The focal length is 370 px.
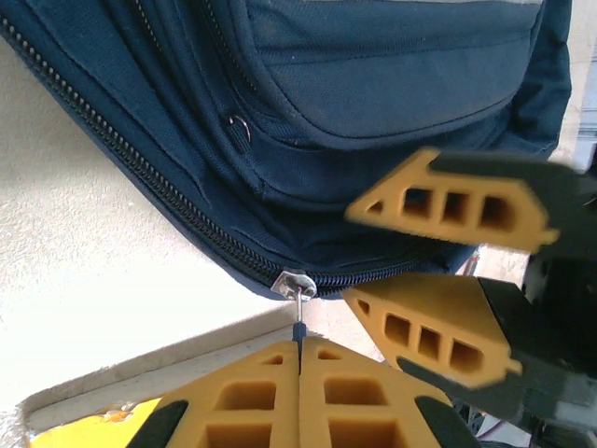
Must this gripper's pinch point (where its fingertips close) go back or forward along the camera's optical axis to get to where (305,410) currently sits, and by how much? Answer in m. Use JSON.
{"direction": "back", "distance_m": 0.033}

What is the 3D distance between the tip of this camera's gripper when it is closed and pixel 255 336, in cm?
11.9

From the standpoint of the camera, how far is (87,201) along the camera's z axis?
13.7 centimetres

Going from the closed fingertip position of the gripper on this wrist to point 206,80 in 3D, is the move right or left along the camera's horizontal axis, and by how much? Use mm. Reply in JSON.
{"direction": "left", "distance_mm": 26}

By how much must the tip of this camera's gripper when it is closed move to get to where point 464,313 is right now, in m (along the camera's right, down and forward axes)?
(0.047, -0.009, 0.012)

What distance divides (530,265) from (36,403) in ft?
0.621

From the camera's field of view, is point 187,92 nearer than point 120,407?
Yes

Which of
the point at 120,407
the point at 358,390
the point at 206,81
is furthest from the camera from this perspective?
the point at 120,407

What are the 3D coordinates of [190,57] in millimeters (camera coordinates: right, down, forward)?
(-27, -44, 95)

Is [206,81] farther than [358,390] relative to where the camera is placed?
Yes

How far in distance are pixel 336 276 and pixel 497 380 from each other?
0.168ft

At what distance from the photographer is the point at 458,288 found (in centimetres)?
11.9

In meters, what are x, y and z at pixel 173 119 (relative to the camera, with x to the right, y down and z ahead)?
(-0.034, -0.029, 0.101)

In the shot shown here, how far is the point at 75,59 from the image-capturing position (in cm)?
8.5

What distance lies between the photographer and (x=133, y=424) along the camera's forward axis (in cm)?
15.1

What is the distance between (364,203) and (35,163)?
112 millimetres

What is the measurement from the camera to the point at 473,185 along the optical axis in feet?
0.303

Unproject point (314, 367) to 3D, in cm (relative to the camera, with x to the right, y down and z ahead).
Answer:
(0.4, 2.9, 7.5)

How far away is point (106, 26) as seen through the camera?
89 mm

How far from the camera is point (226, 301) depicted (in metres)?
0.188

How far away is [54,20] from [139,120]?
0.088 ft

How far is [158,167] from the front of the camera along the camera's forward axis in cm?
9.8

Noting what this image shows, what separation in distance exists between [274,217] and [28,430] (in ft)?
0.408

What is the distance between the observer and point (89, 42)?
0.087 metres

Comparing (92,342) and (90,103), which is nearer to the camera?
(90,103)

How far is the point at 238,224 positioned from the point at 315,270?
2.8 centimetres

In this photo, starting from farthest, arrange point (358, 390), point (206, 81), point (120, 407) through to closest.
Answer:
point (120, 407) > point (206, 81) > point (358, 390)
